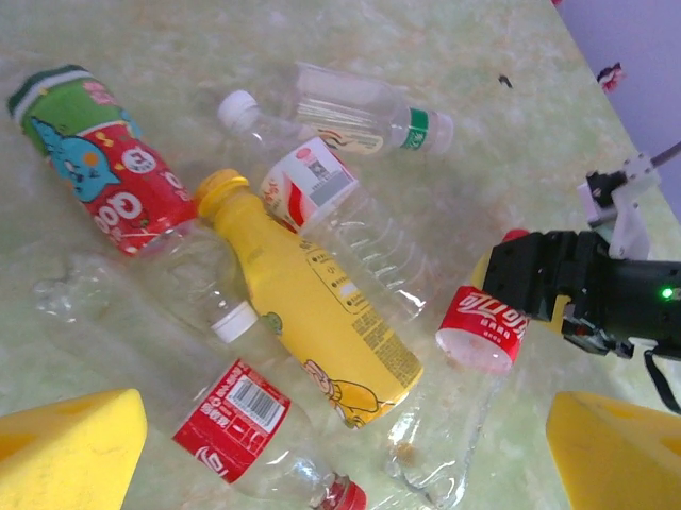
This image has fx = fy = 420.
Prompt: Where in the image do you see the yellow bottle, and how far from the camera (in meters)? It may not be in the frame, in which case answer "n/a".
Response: (309, 308), 0.275 m

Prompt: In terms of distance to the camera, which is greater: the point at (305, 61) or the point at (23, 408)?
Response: the point at (305, 61)

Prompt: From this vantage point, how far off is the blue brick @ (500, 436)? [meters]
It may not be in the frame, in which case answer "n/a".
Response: n/a

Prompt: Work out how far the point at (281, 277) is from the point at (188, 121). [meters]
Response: 0.176 m

